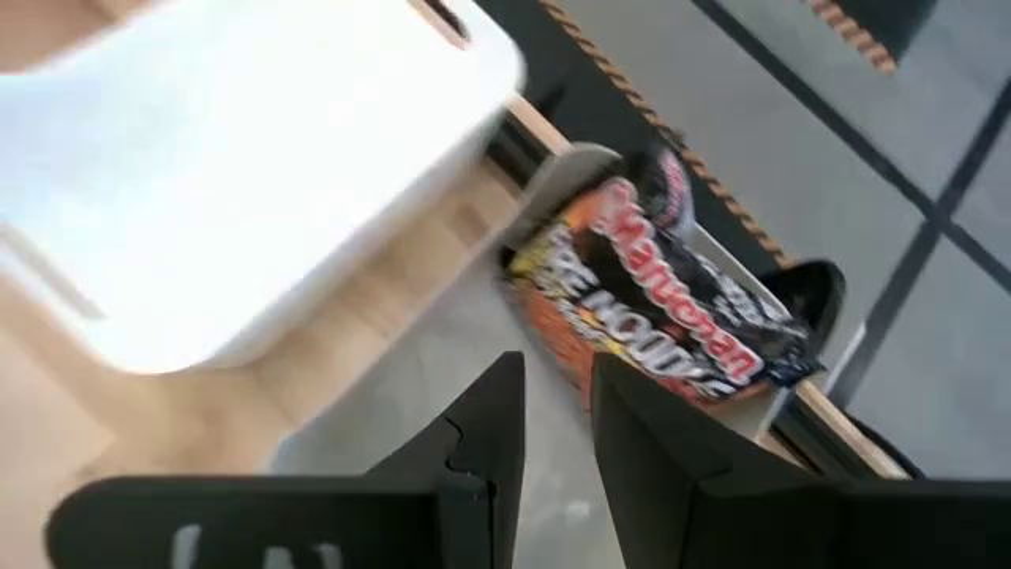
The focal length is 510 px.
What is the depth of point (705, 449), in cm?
6.5
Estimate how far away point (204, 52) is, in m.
0.232
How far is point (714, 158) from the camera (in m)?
1.387
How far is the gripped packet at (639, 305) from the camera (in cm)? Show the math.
Physical size ≈ 10.4 cm
Edges: (557, 216), (727, 399)
Size in pixels = √((727 − 557)² + (399 − 216)²) = 250 px
Distance from the camera = focal length × physical size ÷ size in pixels = 510 × 10.4 ÷ 250 = 21.2 cm
